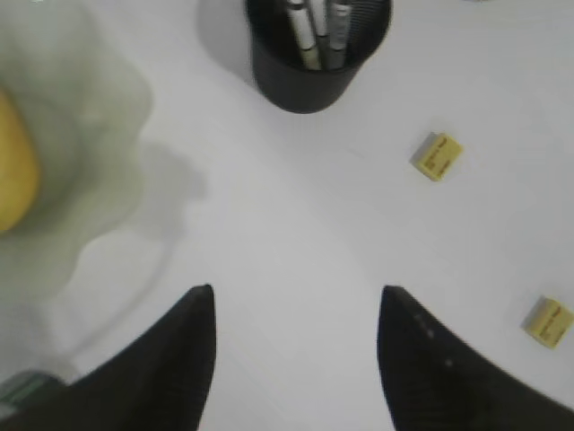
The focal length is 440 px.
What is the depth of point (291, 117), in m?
0.34
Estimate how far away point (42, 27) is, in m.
0.29
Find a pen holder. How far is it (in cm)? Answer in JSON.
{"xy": [319, 62], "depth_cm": 30.5}
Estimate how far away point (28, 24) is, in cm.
28.9
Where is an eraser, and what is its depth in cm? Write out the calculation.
Pixel: (436, 154)
Opposite edges: (422, 172), (450, 136)
Span in pixels = √((450 - 422)² + (172 - 136)²) = 46 px
True span ≈ 3.5 cm
Depth = focal length · true span / span in pixels = 440 · 3.5 / 46 = 33.5 cm
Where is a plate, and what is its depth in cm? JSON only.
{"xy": [81, 136], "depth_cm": 32.7}
